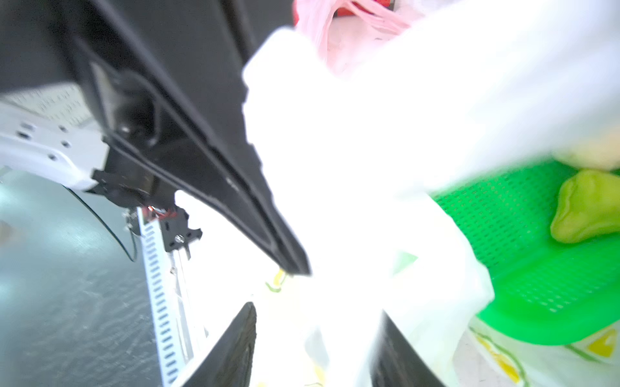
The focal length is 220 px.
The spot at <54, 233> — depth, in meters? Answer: about 0.458 m
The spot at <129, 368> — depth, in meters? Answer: about 0.350 m
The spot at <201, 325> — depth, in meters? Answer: about 0.347 m
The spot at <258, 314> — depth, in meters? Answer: about 0.335 m
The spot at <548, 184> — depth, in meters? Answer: about 0.298 m
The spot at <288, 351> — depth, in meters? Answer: about 0.312 m
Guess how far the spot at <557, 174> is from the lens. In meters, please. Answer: about 0.298 m
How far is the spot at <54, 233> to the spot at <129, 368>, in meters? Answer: about 0.325 m
